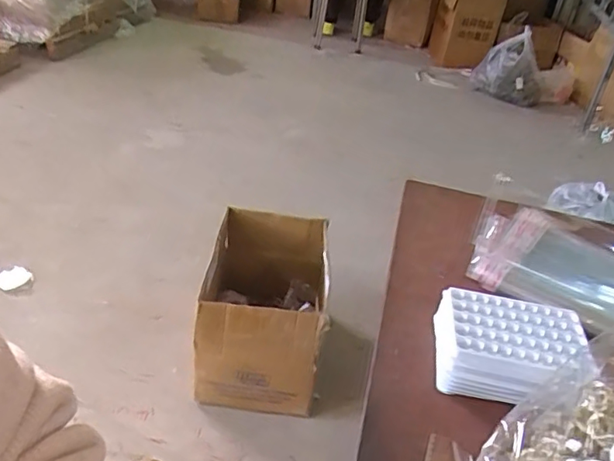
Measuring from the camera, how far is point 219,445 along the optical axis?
1.19 metres

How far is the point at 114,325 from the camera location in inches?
57.94

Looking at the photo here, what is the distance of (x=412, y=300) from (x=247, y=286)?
0.99m

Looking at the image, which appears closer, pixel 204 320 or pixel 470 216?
pixel 470 216

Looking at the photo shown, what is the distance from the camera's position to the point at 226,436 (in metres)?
1.21

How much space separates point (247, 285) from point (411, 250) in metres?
0.94

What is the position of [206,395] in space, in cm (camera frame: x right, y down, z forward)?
(-23.3, 38.2, 126.6)

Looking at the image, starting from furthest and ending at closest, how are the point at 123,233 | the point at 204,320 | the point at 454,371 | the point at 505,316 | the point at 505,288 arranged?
the point at 123,233
the point at 204,320
the point at 505,288
the point at 505,316
the point at 454,371

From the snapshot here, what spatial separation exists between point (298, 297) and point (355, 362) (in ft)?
1.49

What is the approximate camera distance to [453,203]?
0.74 m

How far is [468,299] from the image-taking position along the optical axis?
521 millimetres

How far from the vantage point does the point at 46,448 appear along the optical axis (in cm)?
32.3

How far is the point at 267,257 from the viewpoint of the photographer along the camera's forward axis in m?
1.48

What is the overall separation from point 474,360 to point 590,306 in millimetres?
178

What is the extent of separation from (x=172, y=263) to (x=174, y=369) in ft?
1.24

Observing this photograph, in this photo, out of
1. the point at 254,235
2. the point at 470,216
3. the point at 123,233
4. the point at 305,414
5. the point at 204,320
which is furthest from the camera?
the point at 123,233

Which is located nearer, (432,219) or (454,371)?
(454,371)

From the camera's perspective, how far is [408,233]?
0.67 metres

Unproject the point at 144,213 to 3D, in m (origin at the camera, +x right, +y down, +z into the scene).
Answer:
(-0.576, -0.059, 1.940)

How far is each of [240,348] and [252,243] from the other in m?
0.39

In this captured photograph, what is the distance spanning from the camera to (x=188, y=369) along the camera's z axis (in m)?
1.32

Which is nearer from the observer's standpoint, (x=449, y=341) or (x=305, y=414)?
(x=449, y=341)

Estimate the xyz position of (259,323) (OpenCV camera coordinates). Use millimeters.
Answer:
(-100, 193, 1141)
